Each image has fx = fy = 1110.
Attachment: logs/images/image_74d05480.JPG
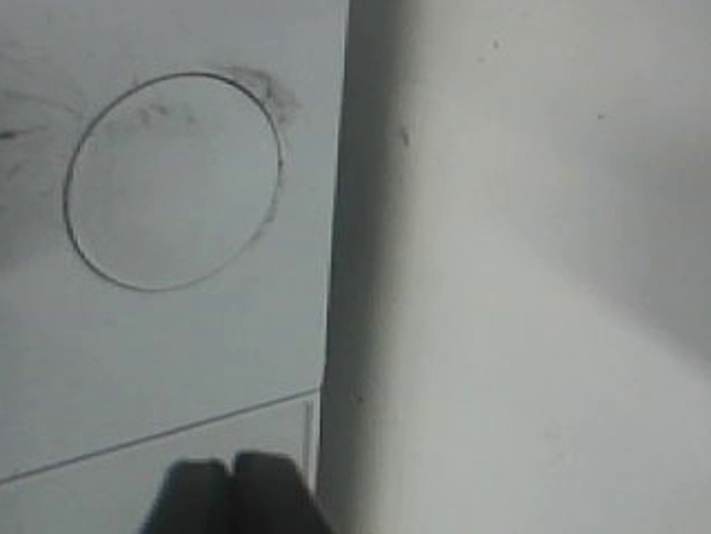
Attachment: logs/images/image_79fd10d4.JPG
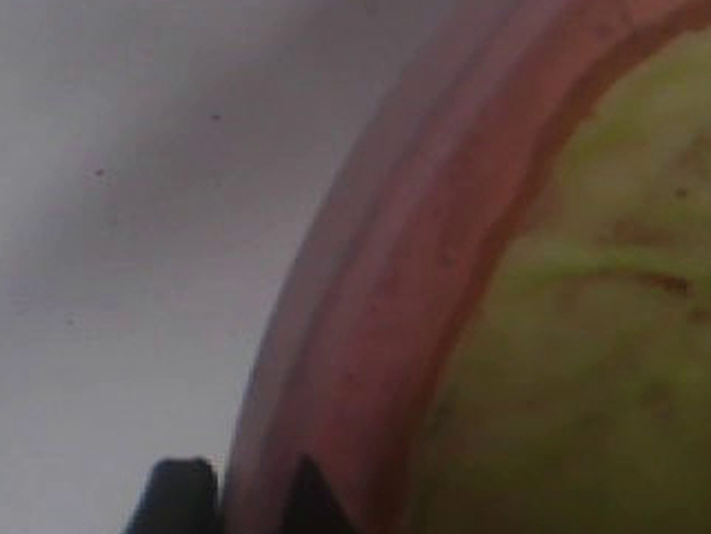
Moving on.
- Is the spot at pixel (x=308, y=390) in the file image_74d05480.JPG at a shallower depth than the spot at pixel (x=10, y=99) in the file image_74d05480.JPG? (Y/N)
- N.
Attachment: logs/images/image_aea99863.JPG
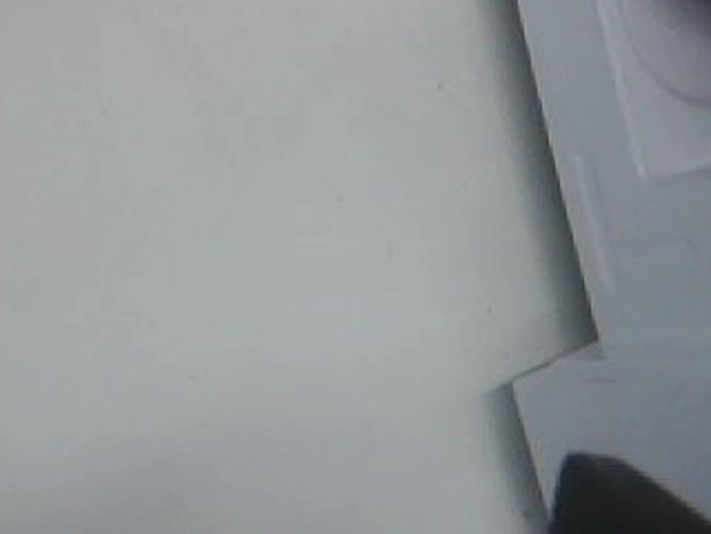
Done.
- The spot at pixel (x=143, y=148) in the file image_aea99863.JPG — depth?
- 280 millimetres.
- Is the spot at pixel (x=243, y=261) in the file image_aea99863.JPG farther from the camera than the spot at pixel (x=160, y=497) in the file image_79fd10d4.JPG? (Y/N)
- Y.
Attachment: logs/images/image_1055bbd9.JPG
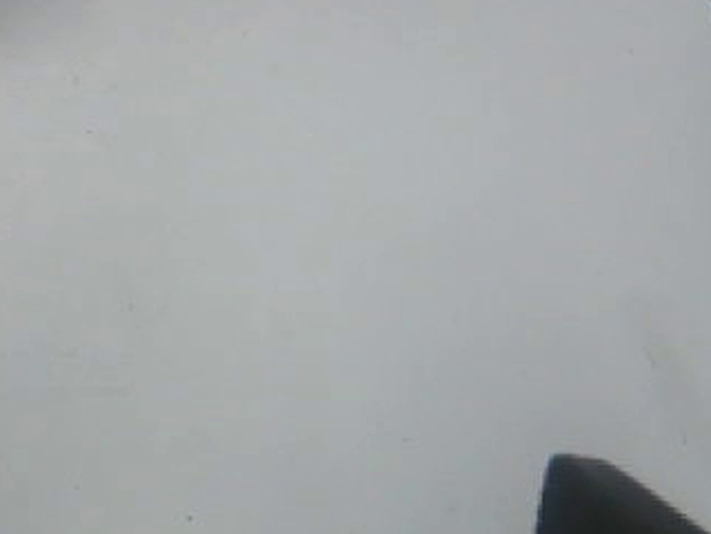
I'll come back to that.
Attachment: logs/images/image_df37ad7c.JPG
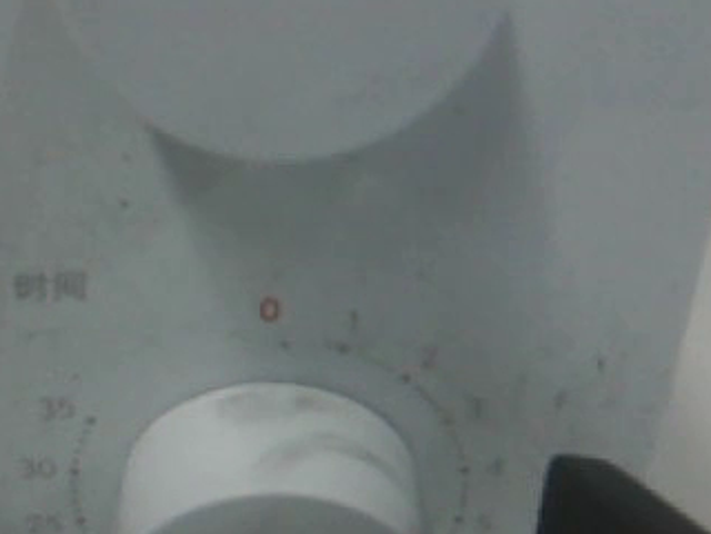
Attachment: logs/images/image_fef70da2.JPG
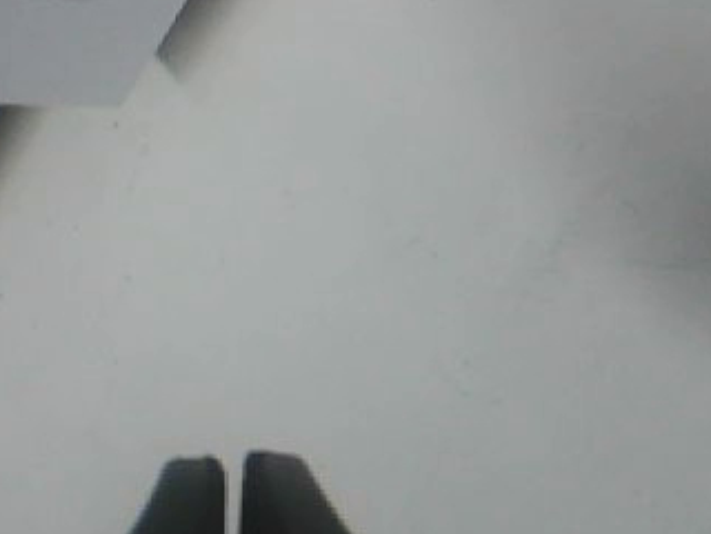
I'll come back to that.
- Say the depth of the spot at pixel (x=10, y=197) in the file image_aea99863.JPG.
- 261 millimetres.
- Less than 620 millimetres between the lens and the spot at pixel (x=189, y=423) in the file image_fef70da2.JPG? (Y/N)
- Y.
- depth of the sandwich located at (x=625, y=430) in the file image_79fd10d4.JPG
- 133 millimetres.
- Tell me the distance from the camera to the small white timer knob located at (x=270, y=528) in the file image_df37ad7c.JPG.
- 119 millimetres.
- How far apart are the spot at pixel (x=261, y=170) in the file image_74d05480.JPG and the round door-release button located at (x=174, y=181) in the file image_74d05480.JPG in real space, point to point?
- 15 millimetres.
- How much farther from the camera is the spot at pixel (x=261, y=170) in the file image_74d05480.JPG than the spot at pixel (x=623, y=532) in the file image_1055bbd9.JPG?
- 69 millimetres.
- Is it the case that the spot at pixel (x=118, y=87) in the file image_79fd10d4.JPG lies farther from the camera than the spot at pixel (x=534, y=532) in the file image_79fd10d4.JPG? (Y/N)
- Y.
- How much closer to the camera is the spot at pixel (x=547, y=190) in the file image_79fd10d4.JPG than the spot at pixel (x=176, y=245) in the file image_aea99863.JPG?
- 159 millimetres.
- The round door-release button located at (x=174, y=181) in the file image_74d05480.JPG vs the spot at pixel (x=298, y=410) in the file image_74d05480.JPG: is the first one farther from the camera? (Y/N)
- N.
